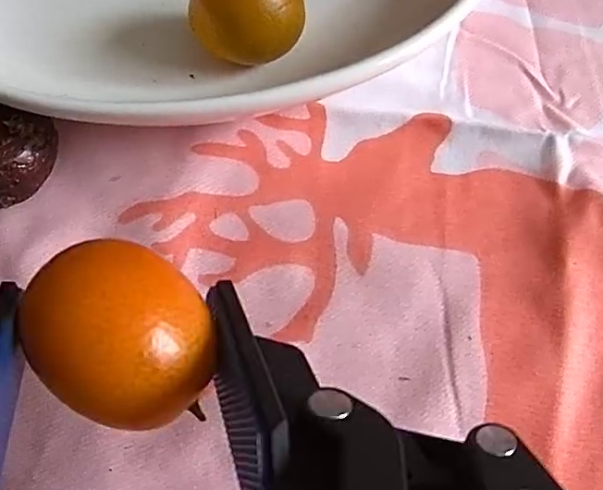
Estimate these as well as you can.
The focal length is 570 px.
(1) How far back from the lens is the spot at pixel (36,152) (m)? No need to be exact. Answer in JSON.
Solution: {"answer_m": 0.16}
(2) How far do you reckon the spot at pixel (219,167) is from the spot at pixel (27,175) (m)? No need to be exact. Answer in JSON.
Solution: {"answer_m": 0.06}
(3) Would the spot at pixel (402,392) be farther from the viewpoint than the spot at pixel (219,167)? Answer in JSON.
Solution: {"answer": false}
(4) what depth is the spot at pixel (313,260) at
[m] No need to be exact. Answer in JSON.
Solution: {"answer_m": 0.17}
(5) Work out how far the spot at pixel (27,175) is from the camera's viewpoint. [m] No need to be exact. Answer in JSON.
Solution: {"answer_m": 0.16}
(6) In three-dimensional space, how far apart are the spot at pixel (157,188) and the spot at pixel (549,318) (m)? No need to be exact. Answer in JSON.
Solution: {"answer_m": 0.13}
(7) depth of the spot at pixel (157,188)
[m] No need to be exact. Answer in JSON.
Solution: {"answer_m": 0.17}
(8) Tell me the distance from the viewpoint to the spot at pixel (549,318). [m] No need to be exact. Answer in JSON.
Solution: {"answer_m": 0.16}
